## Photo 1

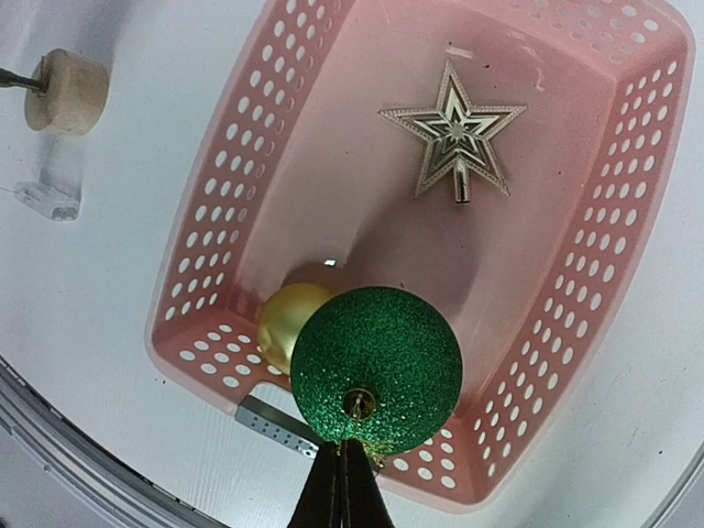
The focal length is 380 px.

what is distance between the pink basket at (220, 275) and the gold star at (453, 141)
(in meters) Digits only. 0.171
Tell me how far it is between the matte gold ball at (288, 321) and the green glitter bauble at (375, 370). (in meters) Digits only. 0.082
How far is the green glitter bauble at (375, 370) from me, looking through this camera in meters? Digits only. 0.132
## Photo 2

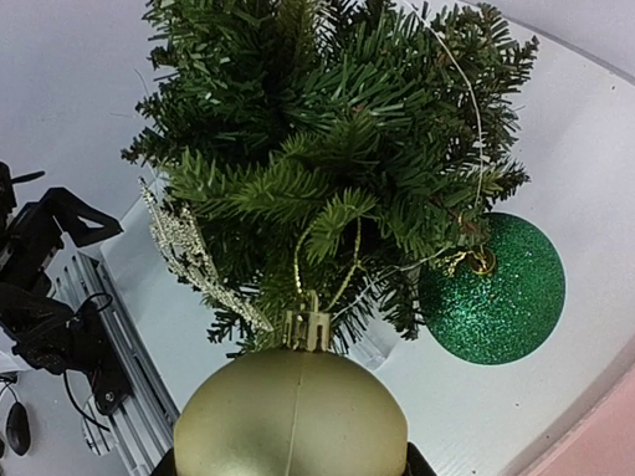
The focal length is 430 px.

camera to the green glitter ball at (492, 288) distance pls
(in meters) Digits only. 0.171
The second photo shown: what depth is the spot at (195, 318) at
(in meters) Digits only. 0.554
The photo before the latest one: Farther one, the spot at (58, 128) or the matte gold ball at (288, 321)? spot at (58, 128)
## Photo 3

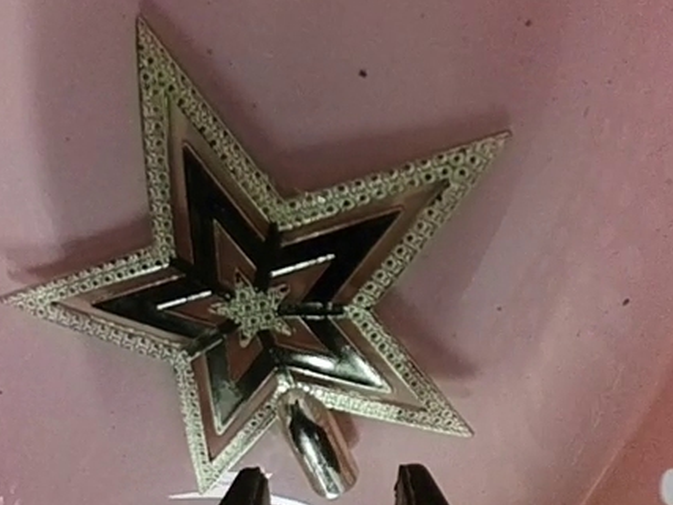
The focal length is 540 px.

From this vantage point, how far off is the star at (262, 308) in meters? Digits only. 0.091
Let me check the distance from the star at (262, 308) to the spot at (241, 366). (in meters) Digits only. 0.013
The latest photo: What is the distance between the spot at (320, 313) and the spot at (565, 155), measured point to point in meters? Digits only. 0.048
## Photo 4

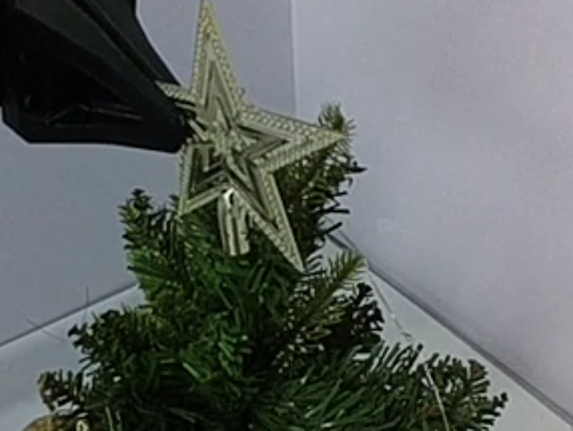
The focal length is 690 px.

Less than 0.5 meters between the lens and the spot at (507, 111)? No
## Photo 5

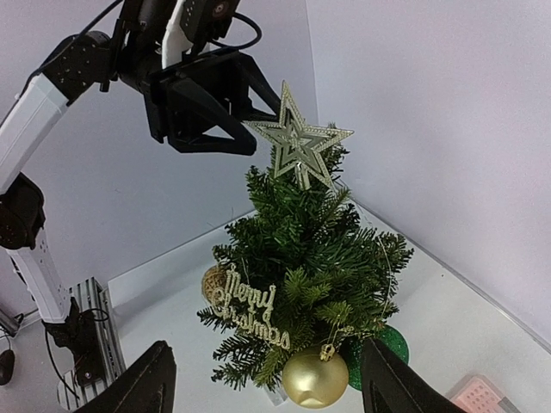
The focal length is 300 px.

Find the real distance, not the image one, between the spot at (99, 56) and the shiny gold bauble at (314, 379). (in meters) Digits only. 0.350
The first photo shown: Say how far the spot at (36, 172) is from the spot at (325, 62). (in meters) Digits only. 0.319
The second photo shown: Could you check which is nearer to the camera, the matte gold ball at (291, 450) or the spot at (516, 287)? matte gold ball at (291, 450)
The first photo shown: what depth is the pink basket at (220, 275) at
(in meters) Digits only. 0.238
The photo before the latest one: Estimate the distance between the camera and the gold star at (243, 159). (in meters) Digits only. 0.223
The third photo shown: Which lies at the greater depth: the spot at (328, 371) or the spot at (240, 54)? spot at (328, 371)
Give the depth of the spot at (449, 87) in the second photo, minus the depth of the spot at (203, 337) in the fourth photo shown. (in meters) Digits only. -0.088
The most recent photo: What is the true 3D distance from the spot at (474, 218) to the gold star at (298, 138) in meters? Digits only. 0.482
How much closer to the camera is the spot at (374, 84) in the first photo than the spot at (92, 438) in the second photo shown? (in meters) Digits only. 0.325
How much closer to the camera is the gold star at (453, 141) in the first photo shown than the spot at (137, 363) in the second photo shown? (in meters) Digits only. 0.351
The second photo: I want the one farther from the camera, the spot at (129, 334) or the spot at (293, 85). spot at (129, 334)
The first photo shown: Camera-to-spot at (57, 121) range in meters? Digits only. 0.238
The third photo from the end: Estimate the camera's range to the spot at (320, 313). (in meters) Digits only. 0.091
